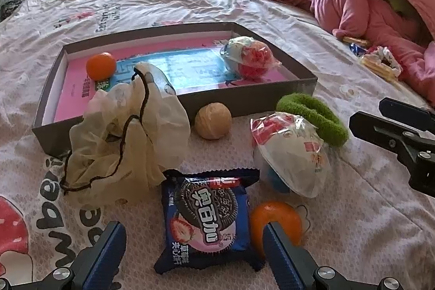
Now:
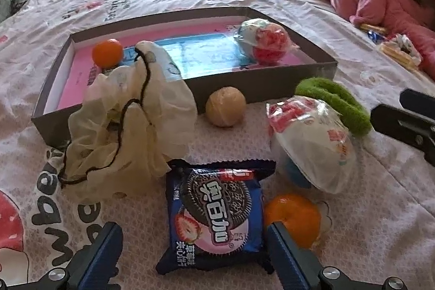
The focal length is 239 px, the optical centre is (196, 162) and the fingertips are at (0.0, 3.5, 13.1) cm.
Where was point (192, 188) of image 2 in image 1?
[185, 194]
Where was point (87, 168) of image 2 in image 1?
[92, 177]
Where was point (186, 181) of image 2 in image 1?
[179, 189]
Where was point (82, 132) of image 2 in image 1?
[83, 143]
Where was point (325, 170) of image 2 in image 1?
[302, 177]
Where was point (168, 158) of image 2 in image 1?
[163, 169]
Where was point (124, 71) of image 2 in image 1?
[122, 88]
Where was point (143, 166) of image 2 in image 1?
[142, 176]
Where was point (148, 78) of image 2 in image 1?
[146, 97]
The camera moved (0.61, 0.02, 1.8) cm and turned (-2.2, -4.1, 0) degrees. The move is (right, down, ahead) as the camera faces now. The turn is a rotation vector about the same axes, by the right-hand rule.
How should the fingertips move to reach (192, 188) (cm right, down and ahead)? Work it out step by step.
In image 1: (185, 194)
Lens distortion: small
With the camera's turn undone = (185, 194) rotated by (2.2, 4.1, 0) degrees = (202, 185)
Shift in x = 202 - 192 = 10 px
Pixels from centre = 202 - 196 = 6 px
Depth = (focal length · move right - pixels from centre · move ahead) / shift = (239 · 0.61 - 6 · 1.8) / 10 = (145.79 - 10.8) / 10 = 134.99 / 10 = 13.5 cm
Right of the camera = (x - centre x) · depth / focal length = (192 - 196) · 13.5 / 239 = -0.2 cm
Down from the camera = (y - centre y) · depth / focal length = (188 - 162) · 13.5 / 239 = 1.5 cm
Offset = (right, down, depth) - fingertips = (-0.2, 1.5, 13.5) - (0.0, 3.5, 13.1) = (-0.2, -2.0, 0.4) cm
Between the fingers? no
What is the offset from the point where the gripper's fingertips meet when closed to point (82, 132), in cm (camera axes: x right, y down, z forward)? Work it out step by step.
In image 1: (83, 143)
Lens distortion: noticeable, but triangulation still works here
With the camera's turn undone = (83, 143) rotated by (2.2, 4.1, 0) degrees = (103, 134)
Shift in x = 103 - 82 = 21 px
Pixels from centre = 103 - 196 = -93 px
Depth = (focal length · move right - pixels from centre · move ahead) / shift = (239 · 0.61 - (-93) · 1.8) / 21 = (145.79 - (-167.4)) / 21 = 313.19 / 21 = 14.9 cm
Right of the camera ≈ -7.8 cm
Down from the camera ≈ -2.1 cm
Offset = (right, down, depth) - fingertips = (-7.8, -2.1, 14.9) - (0.0, 3.5, 13.1) = (-7.8, -5.6, 1.8) cm
Between the fingers? no
